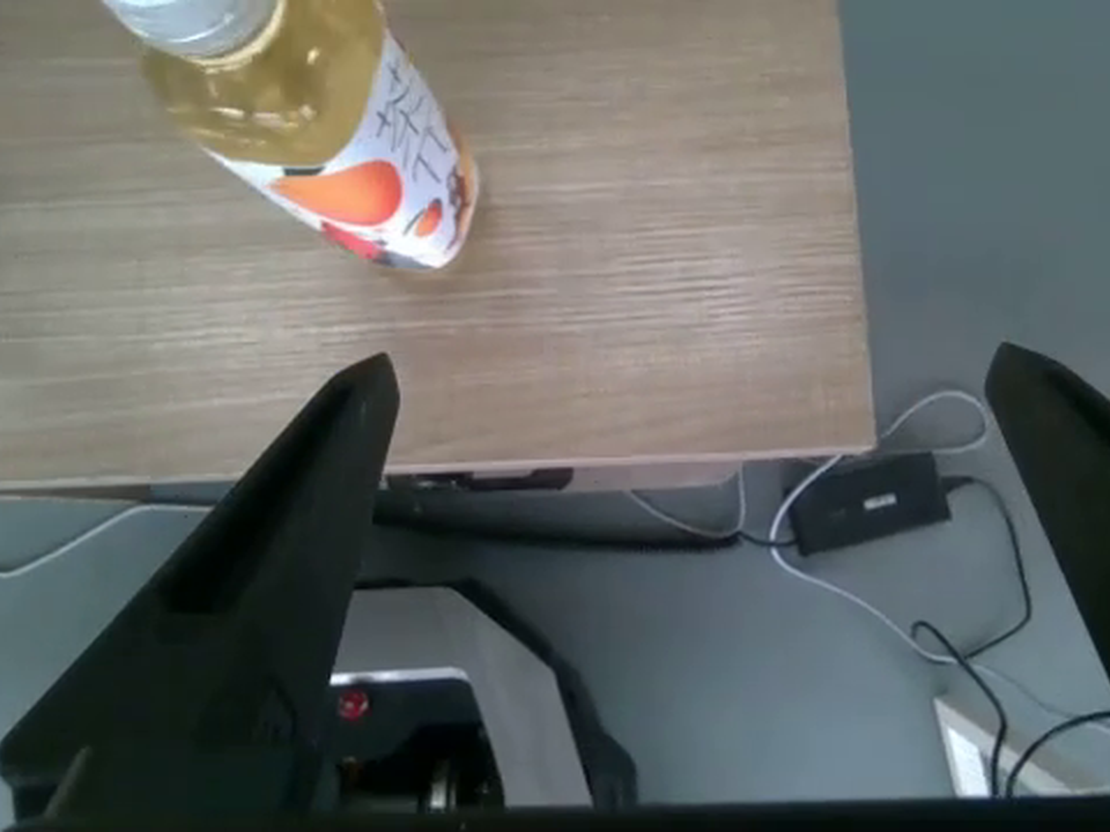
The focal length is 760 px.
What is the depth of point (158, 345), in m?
0.352
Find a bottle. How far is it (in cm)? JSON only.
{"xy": [285, 79], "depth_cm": 20.6}
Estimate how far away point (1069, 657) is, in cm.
100.5
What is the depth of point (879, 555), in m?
1.039
